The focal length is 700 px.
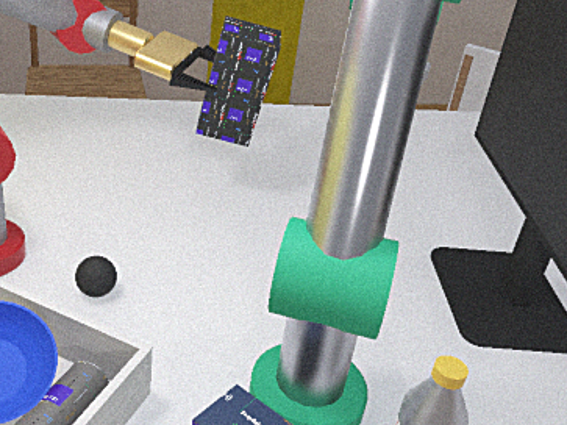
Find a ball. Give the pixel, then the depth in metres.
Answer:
(96,275), 0.907 metres

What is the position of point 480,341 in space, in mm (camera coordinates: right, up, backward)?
(261, -172, -967)

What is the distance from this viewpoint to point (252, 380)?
0.81 meters

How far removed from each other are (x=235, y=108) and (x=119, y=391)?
1.589 ft

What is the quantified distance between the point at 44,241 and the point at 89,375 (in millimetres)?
340

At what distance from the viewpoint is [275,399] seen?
0.79 m

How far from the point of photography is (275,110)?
1530 millimetres

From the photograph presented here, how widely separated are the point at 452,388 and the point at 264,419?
0.619ft

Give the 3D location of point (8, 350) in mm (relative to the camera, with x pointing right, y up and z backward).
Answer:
(-308, -155, -763)

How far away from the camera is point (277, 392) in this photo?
2.626 ft

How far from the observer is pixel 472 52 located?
2.27 metres

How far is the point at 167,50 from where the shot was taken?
104.8cm

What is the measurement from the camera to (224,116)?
1.06 meters

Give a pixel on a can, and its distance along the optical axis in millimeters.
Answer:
[55,413], 704 millimeters

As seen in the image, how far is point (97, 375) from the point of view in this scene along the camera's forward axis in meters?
0.76
